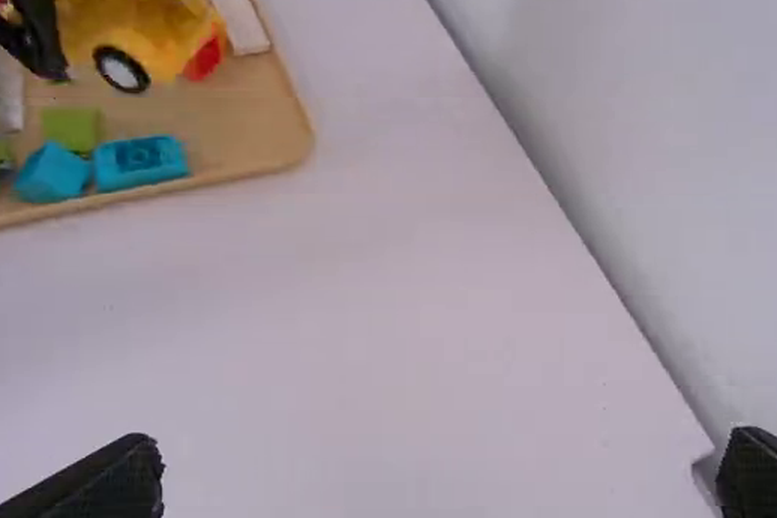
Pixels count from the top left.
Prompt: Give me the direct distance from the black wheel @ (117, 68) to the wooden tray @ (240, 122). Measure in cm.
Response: ~16.8 centimeters

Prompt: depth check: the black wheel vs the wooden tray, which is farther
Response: the wooden tray

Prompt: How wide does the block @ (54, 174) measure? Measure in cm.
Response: ~4.1 centimeters

